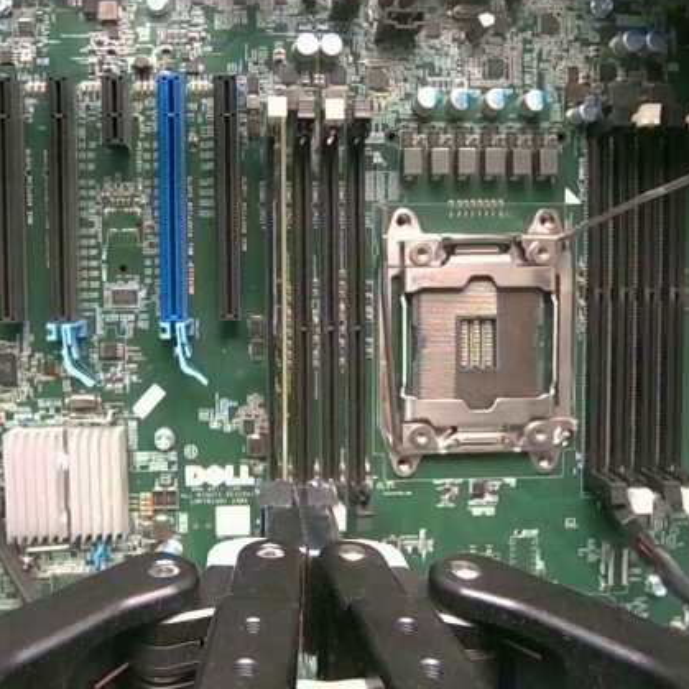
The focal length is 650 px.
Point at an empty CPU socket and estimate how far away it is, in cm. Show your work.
Pixel: (474, 334)
Endpoints: (475, 235), (477, 452)
Apparent span = sqrt((477 - 475)^2 + (452 - 235)^2) = 217 px
Physical span ≈ 8.4 cm
Depth = focal length * physical span / apparent span = 650 * 8.4 / 217 = 25.2 cm
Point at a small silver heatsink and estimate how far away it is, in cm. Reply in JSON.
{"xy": [66, 482], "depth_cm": 24.3}
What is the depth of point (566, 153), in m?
0.253
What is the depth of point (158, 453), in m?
0.252
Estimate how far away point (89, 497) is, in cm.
24.3
